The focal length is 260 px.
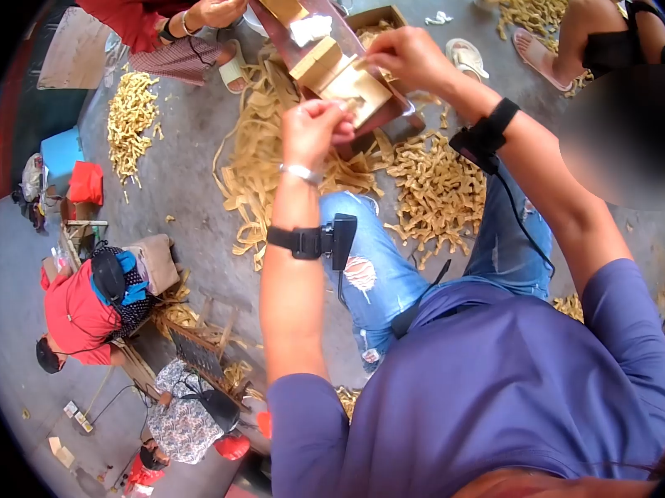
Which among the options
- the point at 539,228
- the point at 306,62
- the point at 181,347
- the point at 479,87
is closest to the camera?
the point at 479,87

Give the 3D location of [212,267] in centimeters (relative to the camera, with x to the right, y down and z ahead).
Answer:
(-58.8, 9.3, 115.3)

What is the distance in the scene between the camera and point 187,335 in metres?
0.93

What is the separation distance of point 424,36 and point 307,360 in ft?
1.33

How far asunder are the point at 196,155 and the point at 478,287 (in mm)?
1123

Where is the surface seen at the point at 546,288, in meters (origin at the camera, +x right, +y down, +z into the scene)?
(0.393, 0.076, 0.346)

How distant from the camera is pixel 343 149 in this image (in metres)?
0.67

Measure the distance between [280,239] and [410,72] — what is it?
241mm

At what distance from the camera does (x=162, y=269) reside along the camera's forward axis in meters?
1.03

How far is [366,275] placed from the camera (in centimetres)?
36.8

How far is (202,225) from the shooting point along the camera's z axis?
1064 mm

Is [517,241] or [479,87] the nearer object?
[479,87]

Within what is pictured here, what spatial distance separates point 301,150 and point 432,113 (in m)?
0.57

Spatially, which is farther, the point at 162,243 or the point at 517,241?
the point at 162,243

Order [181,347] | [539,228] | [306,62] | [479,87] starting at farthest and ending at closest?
1. [181,347]
2. [539,228]
3. [306,62]
4. [479,87]

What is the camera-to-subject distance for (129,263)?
3.023 feet

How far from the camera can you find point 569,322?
157 millimetres

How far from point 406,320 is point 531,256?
0.23 meters

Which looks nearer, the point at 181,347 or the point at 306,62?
the point at 306,62

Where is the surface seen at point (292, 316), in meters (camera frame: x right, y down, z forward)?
(-0.047, 0.078, 0.285)

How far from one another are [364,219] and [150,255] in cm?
110.1

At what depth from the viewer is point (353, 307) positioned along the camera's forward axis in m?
0.42

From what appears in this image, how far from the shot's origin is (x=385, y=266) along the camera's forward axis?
38.2 centimetres
